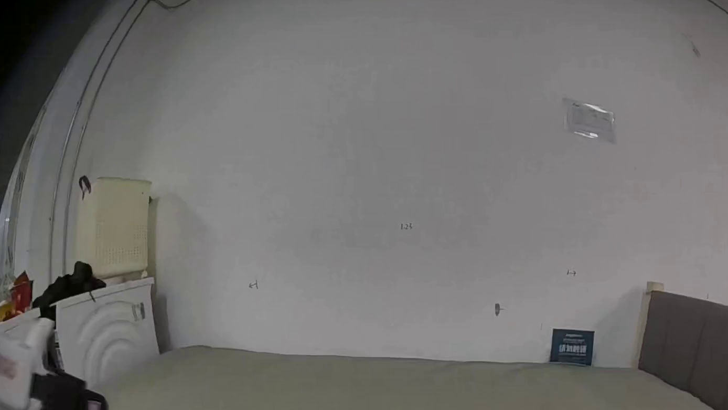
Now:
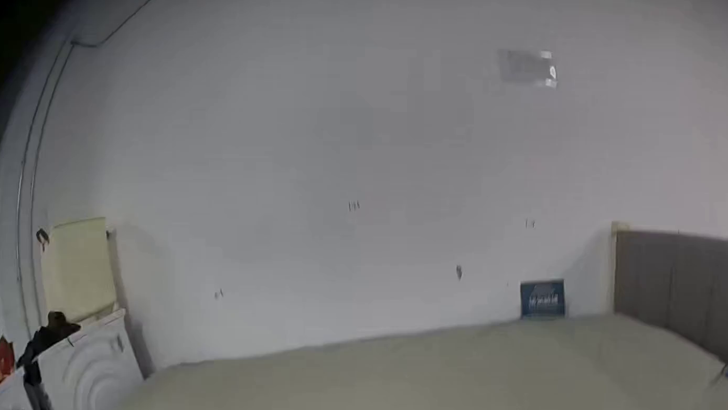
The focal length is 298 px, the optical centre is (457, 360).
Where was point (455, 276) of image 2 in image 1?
[491, 312]
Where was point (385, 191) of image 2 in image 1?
[437, 217]
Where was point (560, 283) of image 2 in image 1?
[590, 333]
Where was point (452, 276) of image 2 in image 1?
[489, 313]
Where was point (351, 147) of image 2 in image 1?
[411, 168]
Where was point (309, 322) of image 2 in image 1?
[340, 331]
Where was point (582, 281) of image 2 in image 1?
[612, 335]
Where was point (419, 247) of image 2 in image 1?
[462, 278]
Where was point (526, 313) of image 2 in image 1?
[555, 359]
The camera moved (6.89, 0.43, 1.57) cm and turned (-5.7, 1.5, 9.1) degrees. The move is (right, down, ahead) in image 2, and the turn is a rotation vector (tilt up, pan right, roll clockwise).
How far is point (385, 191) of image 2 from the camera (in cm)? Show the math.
Same point in image 1: (437, 217)
Lens distortion: too large to triangulate
Depth by eye ≈ 89.5 cm
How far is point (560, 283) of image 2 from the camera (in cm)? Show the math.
Same point in image 1: (590, 333)
Lens distortion: too large to triangulate
Depth by eye ≈ 107.8 cm
